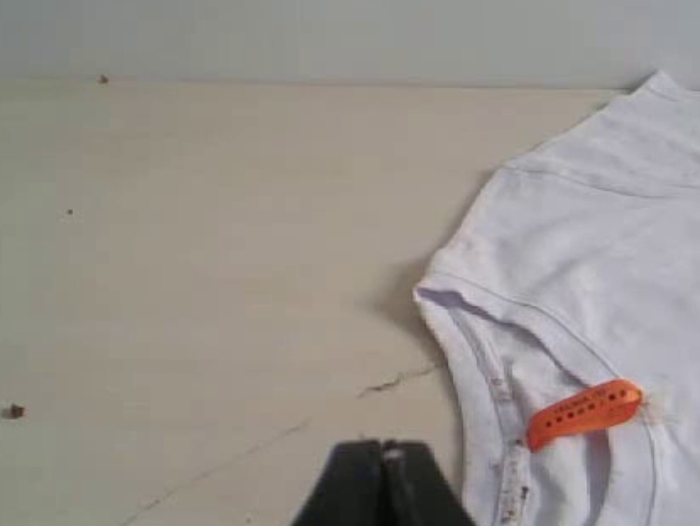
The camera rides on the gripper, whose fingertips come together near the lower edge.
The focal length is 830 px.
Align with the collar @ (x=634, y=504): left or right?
right
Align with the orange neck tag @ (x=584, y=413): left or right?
right
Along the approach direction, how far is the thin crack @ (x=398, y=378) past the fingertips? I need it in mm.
246 mm
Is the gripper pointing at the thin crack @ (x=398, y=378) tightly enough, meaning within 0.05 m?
no
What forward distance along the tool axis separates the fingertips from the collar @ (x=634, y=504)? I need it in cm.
17.6 cm
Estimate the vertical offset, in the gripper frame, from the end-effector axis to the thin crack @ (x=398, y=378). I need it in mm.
107 mm down
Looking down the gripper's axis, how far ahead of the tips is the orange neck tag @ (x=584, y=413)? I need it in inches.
8.1 in
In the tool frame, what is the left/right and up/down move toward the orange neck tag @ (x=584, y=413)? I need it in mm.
85 mm right and 102 mm down
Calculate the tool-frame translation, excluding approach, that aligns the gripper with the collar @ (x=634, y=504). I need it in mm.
99 mm right and 126 mm down
